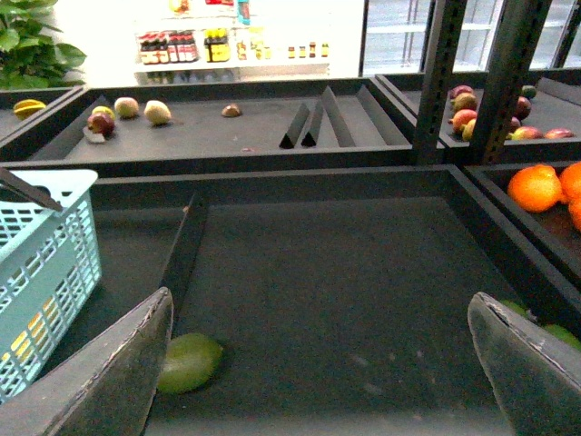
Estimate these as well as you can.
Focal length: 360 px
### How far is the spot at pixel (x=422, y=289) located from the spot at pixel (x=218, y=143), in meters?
~0.782 meters

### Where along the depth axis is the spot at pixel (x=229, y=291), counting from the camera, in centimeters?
~61.2 centimeters

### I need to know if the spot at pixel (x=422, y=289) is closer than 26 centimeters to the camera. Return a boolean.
false

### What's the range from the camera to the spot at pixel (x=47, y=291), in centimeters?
~45.7 centimeters

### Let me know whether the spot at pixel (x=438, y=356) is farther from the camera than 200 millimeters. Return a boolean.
true

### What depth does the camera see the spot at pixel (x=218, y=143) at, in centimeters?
~113.5 centimeters

